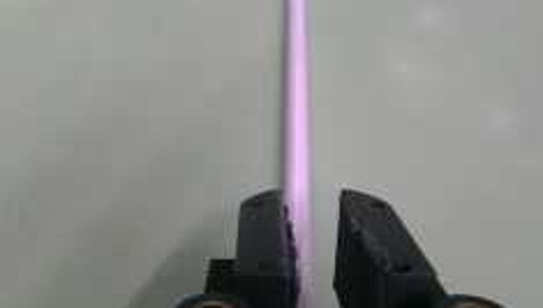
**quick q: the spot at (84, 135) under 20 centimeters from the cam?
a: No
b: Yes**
b

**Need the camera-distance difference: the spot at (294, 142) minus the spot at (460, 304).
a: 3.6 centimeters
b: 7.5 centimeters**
b

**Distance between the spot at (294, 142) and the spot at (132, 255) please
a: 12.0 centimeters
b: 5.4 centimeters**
b

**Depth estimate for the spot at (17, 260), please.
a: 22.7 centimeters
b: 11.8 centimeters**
b

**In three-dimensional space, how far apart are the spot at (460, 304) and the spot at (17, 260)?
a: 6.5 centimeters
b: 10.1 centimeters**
b

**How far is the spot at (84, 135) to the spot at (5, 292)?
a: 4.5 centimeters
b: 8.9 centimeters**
a

